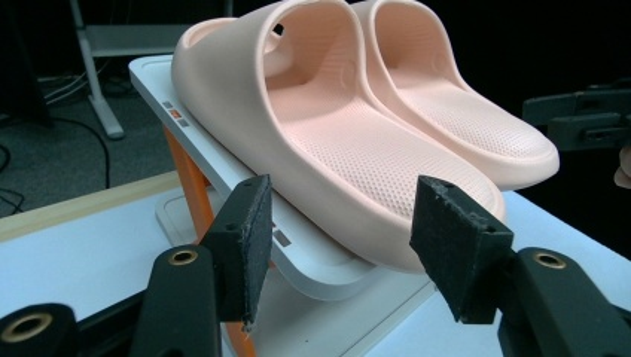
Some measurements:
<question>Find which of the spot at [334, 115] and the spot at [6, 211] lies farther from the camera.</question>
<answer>the spot at [6, 211]</answer>
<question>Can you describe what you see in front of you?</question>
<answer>A pair of pale pink slide sandals sits on a small white raised shelf with orange legs, which stands on a white surface. My two black gripper fingers reach in from the bottom of the view, and part of another dark mechanical device shows at the right. Behind, there is a dark background with grey flooring, some cables and a metal stand.</answer>
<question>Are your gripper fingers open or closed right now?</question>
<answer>Open</answer>
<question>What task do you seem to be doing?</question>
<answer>Handling slippers on a small rack</answer>
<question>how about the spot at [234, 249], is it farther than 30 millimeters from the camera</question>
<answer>yes</answer>
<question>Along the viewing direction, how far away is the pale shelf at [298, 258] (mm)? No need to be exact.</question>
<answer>140 millimeters</answer>
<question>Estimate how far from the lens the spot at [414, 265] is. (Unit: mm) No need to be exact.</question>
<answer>130 millimeters</answer>
